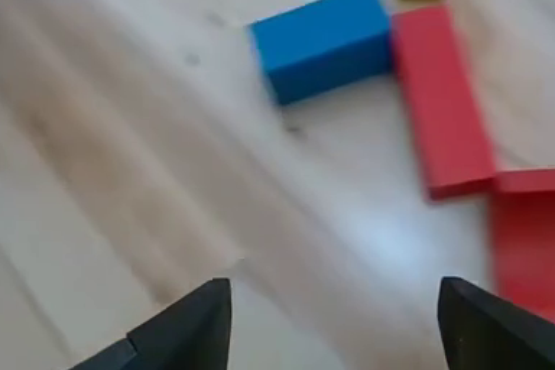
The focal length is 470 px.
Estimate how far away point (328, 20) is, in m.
0.208
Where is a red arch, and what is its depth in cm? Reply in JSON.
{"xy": [538, 242], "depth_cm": 17.7}
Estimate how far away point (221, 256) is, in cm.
21.4
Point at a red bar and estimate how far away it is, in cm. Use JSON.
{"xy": [441, 97], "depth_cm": 20.2}
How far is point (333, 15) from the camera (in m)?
0.209
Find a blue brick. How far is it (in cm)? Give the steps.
Location: (324, 39)
Endpoints: (261, 66), (391, 23)
Size in the image = √((391 - 261)² + (66 - 23)²) = 137 px
Physical size ≈ 5.9 cm
Distance = focal length · physical size / size in the image = 470 · 5.9 / 137 = 20.2 cm
